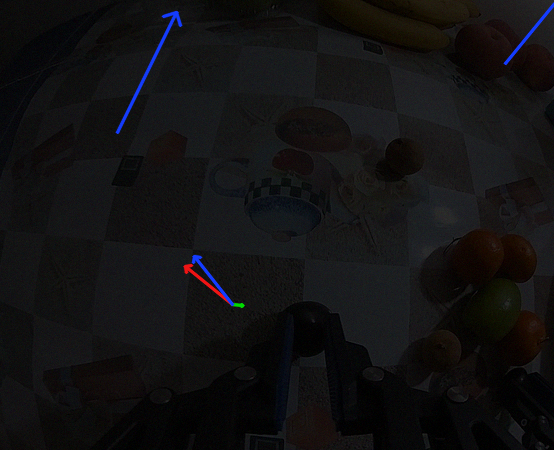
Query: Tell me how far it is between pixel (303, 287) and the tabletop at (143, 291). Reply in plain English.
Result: The segment joining pixel (303, 287) and the tabletop at (143, 291) has a length of 96 mm.
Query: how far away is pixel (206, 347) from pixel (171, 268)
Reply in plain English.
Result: As the crow flies, pixel (171, 268) to pixel (206, 347) is 50 mm.
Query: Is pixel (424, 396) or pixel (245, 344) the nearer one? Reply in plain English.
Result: From the camera's viewpoint, the closer of pixel (424, 396) and pixel (245, 344) is pixel (424, 396).
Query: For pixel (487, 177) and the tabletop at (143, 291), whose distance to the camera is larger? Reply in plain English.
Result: Between the tabletop at (143, 291) and pixel (487, 177), the one that lies farther from the camera is pixel (487, 177).
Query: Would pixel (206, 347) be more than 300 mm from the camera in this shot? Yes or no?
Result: No
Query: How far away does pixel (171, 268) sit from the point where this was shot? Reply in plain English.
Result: Pixel (171, 268) is at a depth of 155 mm.
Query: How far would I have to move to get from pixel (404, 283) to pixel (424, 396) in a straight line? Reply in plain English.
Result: The direct distance between pixel (404, 283) and pixel (424, 396) works out to 100 mm.
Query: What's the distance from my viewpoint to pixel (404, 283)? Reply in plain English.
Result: The distance between the camera and pixel (404, 283) comes out to 154 mm.
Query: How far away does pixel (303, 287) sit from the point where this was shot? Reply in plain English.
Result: Pixel (303, 287) appears at a camera distance of 153 mm.
